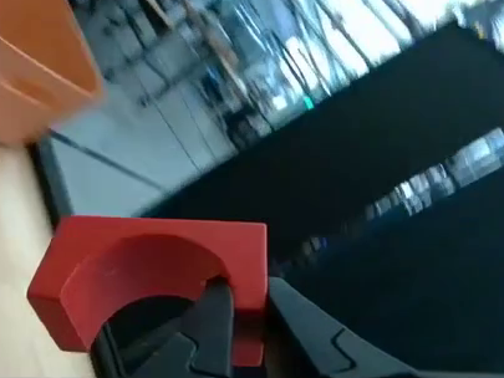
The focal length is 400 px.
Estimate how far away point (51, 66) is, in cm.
49.5
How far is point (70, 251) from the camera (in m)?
0.109
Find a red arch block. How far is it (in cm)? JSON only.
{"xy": [118, 260], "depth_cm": 11.4}
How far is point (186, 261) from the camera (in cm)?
11.5
